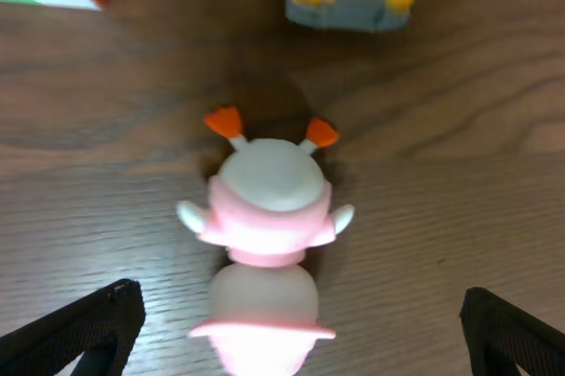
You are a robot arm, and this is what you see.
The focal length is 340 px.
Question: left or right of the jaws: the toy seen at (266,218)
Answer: Left, no doubt.

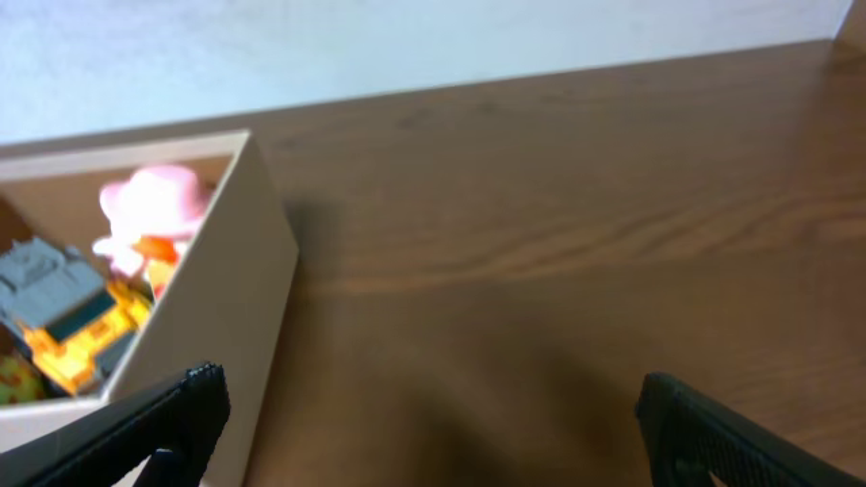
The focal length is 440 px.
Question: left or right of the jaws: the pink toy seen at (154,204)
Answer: Left, no doubt.

